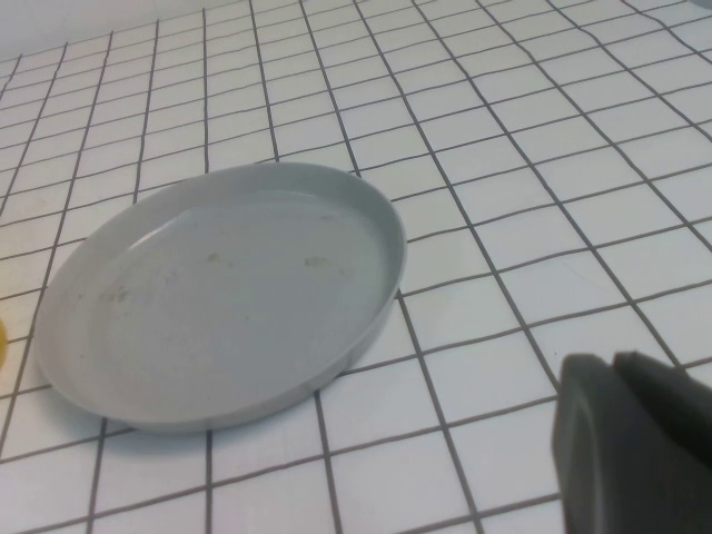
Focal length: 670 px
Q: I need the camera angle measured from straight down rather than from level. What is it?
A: ~50 deg.
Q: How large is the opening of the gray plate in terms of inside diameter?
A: ~18 centimetres.
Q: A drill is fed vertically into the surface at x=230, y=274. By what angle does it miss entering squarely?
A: ~1 deg.
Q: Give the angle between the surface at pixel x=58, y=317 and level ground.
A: ~51 deg.
